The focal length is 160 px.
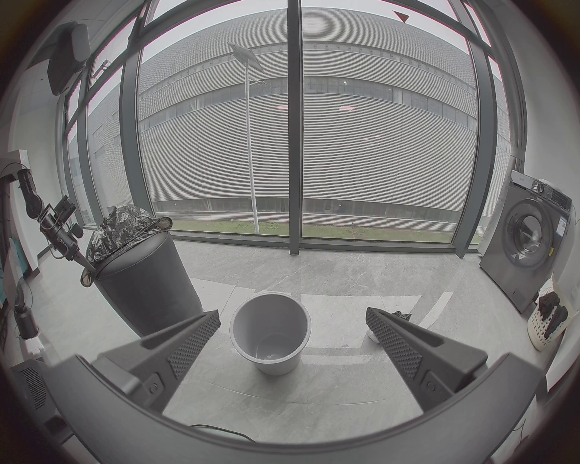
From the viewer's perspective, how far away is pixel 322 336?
571 millimetres

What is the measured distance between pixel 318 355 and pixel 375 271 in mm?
612

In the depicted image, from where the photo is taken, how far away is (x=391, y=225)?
1.031 metres

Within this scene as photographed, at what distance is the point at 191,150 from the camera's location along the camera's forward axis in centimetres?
96.3

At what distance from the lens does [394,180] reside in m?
0.881

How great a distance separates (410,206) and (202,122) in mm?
1585

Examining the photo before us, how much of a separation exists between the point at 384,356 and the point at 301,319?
0.392 m

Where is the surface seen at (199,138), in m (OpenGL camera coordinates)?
(-0.642, 0.675, -0.916)

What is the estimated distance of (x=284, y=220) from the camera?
1142mm

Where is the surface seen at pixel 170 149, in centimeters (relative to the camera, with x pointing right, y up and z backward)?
(-94.7, 66.3, -96.9)

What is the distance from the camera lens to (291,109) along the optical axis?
690 millimetres

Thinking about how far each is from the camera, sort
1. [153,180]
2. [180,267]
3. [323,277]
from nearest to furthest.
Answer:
[180,267] < [323,277] < [153,180]

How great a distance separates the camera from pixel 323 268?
937mm

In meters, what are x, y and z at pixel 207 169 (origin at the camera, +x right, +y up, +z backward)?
(-0.598, 0.463, -1.021)

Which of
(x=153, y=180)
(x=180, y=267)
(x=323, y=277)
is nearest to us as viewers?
(x=180, y=267)

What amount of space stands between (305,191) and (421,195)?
0.848 m

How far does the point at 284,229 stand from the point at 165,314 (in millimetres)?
911

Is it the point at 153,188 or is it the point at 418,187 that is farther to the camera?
the point at 153,188

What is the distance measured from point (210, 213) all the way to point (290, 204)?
27.50 inches

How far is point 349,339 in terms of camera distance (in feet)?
1.783

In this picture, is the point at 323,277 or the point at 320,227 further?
the point at 320,227

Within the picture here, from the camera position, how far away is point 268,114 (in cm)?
81.6
